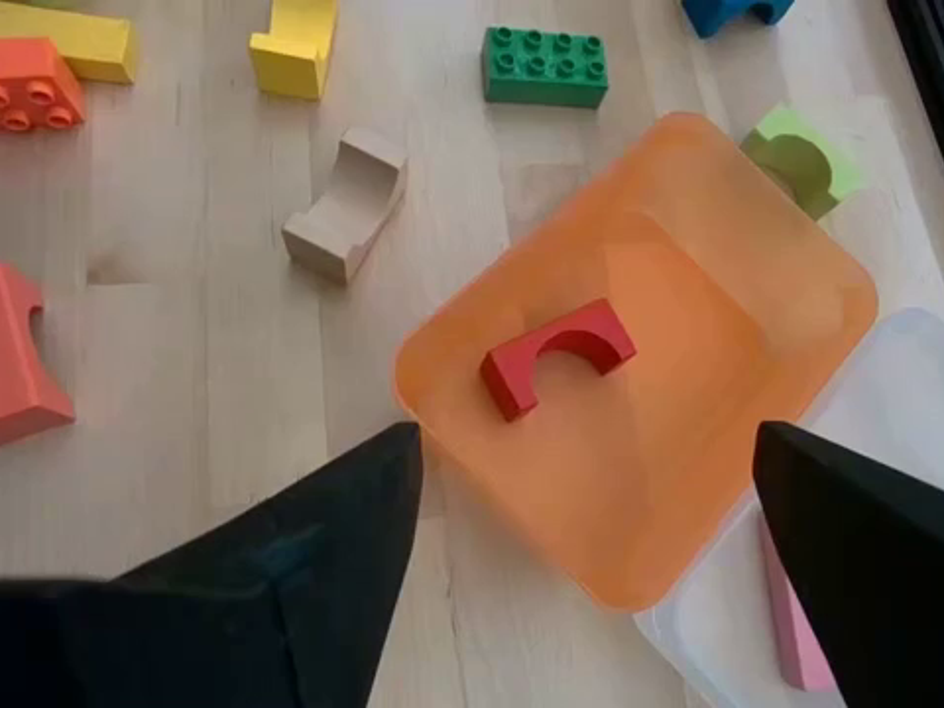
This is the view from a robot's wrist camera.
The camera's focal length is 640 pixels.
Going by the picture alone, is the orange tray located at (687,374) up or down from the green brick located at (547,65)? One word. Down
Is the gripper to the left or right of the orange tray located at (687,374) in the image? Left
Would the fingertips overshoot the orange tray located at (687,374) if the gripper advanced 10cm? No
